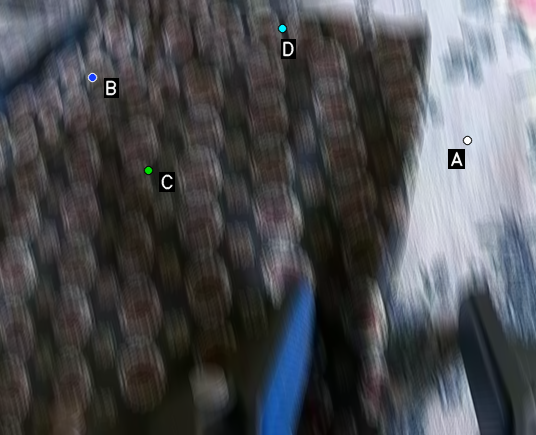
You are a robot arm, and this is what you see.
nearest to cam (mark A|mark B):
mark A
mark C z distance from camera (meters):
0.179
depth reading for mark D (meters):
0.206
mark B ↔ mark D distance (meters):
0.095
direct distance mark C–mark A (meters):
0.116
